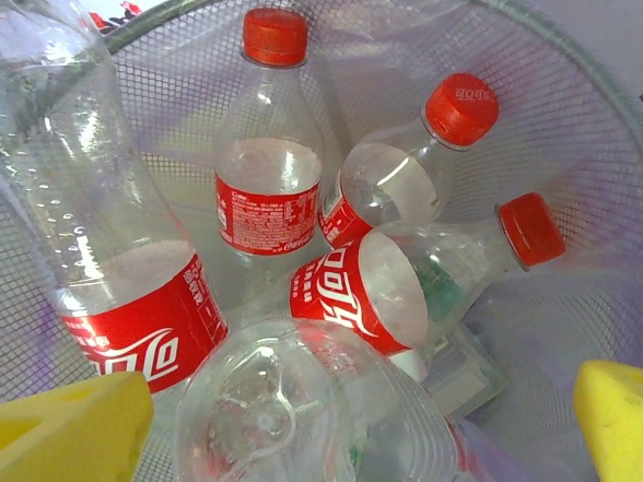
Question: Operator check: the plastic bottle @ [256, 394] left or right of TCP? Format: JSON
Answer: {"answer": "left"}

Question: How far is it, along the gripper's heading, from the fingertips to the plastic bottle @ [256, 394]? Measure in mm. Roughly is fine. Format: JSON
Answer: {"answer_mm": 56}

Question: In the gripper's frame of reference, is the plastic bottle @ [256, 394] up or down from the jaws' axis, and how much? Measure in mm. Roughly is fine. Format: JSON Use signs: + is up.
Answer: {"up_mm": -62}

